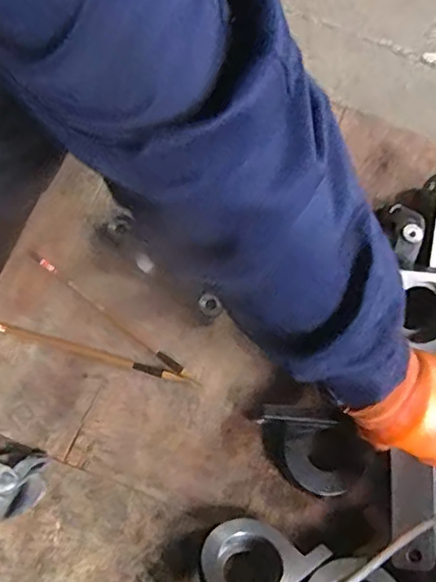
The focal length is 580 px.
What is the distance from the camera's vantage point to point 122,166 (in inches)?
10.01

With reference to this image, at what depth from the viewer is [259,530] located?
54.3 cm

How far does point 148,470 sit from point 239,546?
118 mm

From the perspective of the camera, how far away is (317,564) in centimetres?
52.5

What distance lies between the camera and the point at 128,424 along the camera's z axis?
588mm

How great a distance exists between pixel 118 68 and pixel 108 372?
16.26 inches

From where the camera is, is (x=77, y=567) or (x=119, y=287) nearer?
(x=77, y=567)

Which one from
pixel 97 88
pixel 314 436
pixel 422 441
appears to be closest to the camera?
pixel 97 88

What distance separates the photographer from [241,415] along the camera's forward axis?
2.014 ft

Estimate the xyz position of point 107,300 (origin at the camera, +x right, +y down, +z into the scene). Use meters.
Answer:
(-0.118, 0.014, 0.613)

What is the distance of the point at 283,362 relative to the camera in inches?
15.70

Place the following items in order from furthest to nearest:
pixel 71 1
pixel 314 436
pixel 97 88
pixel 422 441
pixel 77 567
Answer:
pixel 314 436 → pixel 77 567 → pixel 422 441 → pixel 97 88 → pixel 71 1

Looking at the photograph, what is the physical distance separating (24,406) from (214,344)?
0.21 metres

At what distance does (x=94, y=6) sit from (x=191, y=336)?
0.42m

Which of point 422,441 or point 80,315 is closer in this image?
point 422,441

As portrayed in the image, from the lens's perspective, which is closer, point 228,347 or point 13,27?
point 13,27

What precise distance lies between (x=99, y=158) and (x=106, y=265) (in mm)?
317

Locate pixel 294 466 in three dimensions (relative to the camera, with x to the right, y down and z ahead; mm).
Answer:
(77, 179, 567)

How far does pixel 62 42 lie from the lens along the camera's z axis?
8.93 inches

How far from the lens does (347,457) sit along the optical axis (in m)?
0.58

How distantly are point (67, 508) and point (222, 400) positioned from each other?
19.3 centimetres

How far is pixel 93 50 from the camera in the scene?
230 millimetres

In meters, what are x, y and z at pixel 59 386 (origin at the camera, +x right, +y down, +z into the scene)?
(-0.167, 0.102, 0.594)
